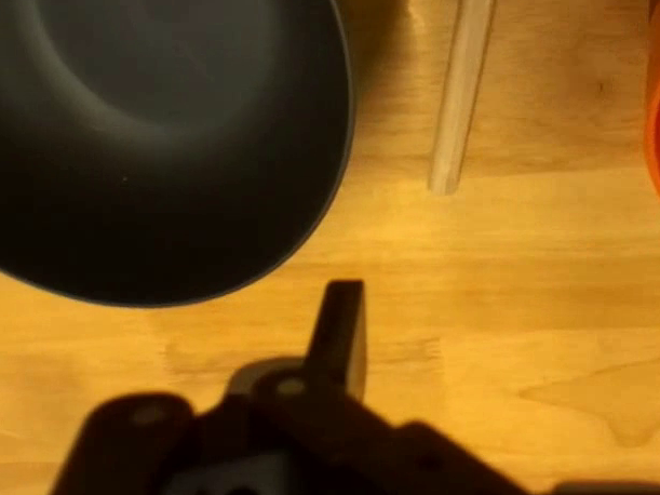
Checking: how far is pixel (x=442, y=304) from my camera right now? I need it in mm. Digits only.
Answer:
352
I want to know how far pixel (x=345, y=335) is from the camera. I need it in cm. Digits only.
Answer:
13.3
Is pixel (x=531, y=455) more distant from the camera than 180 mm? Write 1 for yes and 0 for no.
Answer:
1
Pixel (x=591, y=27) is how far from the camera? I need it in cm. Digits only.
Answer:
27.3
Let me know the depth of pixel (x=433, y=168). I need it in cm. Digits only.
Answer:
31.0
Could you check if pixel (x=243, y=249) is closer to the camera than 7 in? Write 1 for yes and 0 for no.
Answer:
0
